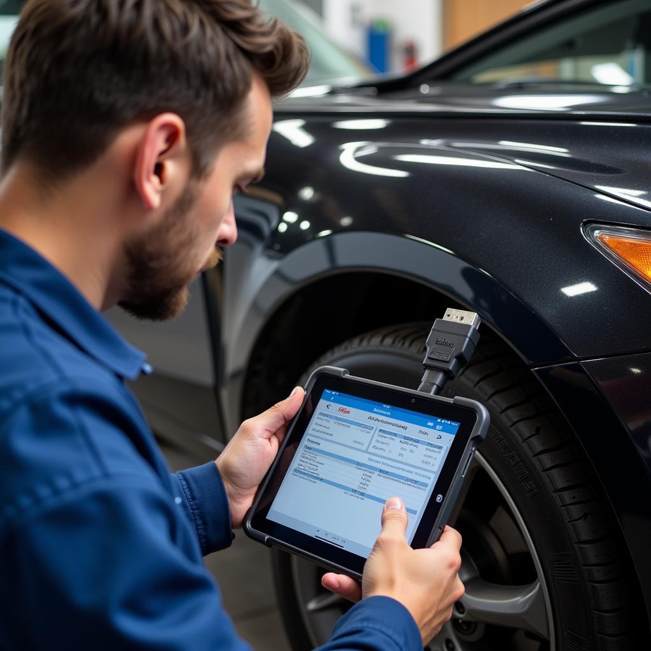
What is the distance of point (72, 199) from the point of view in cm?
62

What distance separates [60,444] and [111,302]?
24cm

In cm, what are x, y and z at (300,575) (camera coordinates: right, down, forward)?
(-4, 35, 113)

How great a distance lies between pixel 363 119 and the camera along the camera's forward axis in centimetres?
120

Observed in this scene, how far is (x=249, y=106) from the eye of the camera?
72cm

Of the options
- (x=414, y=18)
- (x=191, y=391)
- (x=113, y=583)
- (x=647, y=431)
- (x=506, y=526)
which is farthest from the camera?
(x=414, y=18)

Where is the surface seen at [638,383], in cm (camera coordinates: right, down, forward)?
(31, 6, 79)

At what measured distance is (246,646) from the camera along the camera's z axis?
1.85ft

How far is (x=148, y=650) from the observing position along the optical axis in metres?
0.49

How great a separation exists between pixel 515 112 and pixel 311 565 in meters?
0.67

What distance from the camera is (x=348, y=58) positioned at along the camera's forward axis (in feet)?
7.14

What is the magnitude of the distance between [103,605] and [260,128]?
45 cm

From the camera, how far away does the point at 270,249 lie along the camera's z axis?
1.21 metres

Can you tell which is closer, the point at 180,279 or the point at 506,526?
the point at 180,279

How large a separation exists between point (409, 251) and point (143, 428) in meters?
0.49

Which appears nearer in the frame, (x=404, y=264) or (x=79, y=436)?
(x=79, y=436)

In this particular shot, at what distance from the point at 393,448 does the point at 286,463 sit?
5.6 inches

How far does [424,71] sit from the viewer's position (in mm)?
1777

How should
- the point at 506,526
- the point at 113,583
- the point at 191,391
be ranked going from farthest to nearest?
the point at 191,391 > the point at 506,526 > the point at 113,583

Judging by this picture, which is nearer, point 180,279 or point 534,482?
point 180,279

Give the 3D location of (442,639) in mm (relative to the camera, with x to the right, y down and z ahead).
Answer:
(147, 395, 1003)

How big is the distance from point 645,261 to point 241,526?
21.4 inches

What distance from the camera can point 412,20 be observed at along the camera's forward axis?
7145 mm
